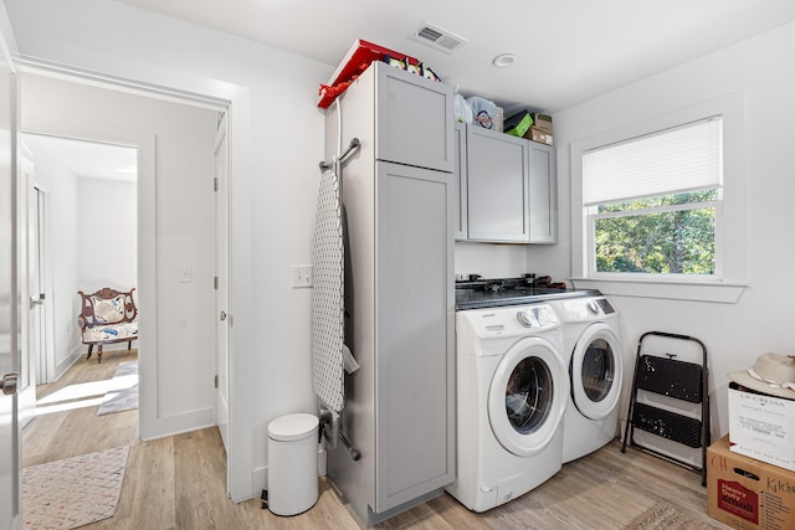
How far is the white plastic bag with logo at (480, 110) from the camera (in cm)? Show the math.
Opposite edges: (481, 97), (481, 127)
Physical size: about 20.9 cm
Size in pixels = 127 - 97 = 30 px
Focal length: about 380 px
Depth = focal length * physical size / size in pixels = 380 * 20.9 / 30 = 264.7 cm
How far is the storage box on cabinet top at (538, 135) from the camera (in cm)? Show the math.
Opposite edges: (525, 133), (553, 141)
Physical size: about 22.3 cm
Size in pixels = sqrt((553 - 525)^2 + (141 - 133)^2) = 29 px
Depth = focal length * physical size / size in pixels = 380 * 22.3 / 29 = 292.2 cm
